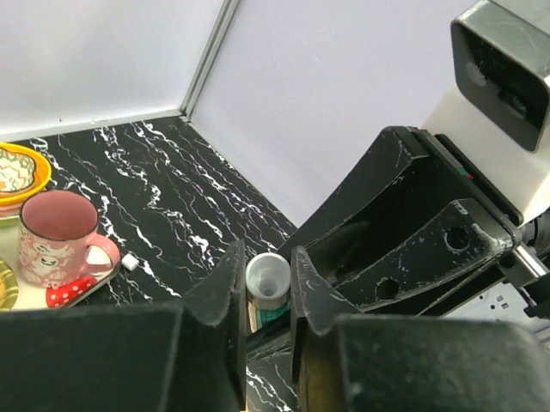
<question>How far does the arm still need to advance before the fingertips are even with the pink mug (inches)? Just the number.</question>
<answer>7.7</answer>
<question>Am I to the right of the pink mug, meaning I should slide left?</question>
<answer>Yes.</answer>
